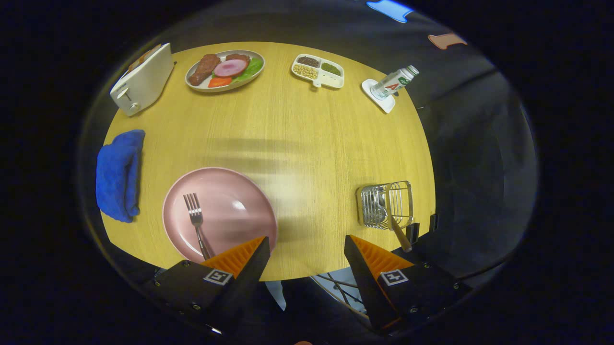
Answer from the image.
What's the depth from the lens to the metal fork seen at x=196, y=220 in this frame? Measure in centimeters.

~21.1 cm

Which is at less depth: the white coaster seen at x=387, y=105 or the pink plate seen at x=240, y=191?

the pink plate

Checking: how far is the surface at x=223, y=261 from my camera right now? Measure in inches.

~3.4 in

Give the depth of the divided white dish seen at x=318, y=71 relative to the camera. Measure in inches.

~14.4 in

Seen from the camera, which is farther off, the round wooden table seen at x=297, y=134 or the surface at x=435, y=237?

the surface at x=435, y=237

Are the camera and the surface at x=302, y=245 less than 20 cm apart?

no

